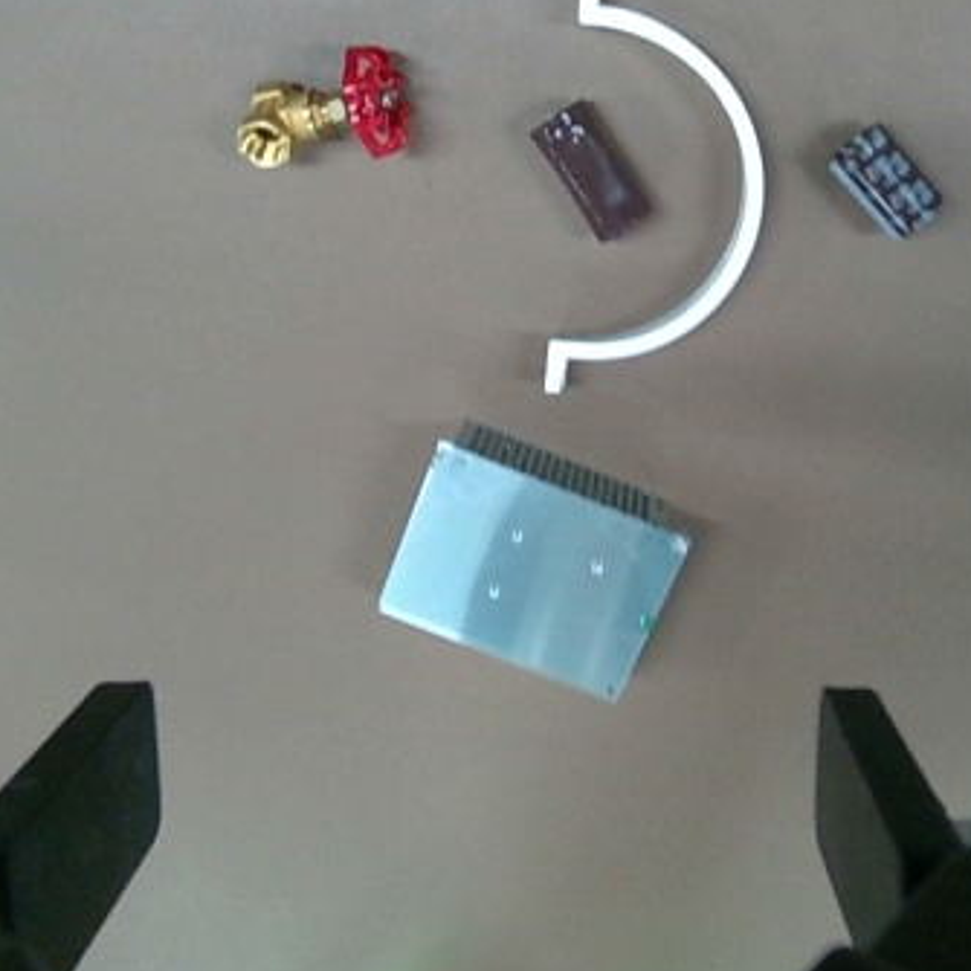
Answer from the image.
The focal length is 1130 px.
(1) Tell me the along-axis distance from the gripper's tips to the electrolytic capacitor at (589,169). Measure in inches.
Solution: 14.2
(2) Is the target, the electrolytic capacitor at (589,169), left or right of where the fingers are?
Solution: right
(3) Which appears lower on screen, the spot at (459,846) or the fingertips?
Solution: the spot at (459,846)
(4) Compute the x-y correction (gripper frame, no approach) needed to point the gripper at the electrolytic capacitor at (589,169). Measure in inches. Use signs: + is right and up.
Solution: 1.0, 4.0
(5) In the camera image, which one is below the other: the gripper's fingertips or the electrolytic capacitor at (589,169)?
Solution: the gripper's fingertips
